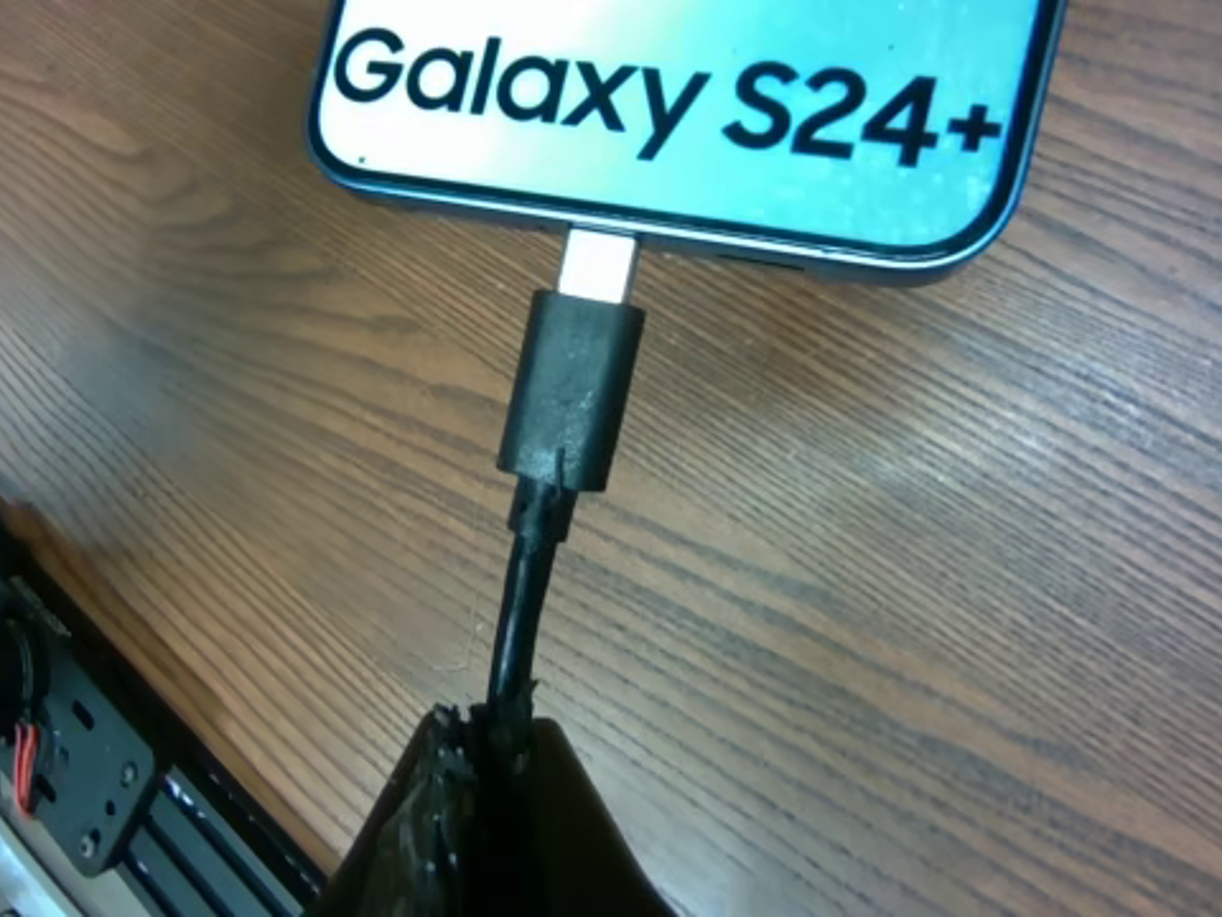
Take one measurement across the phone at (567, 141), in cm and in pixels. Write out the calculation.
Physical size ≈ 7.4 cm
Edge pixels: (311, 141), (1034, 141)
Size in pixels = 1034 - 311 = 723 px
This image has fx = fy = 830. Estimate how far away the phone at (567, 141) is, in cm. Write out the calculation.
Depth = focal length * physical size / size in pixels = 830 * 7.4 / 723 = 8.5 cm
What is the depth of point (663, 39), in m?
0.085
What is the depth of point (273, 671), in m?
0.343
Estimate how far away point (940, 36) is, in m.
0.080
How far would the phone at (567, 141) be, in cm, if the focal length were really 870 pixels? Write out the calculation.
Depth = focal length * physical size / size in pixels = 870 * 7.4 / 723 = 8.9 cm
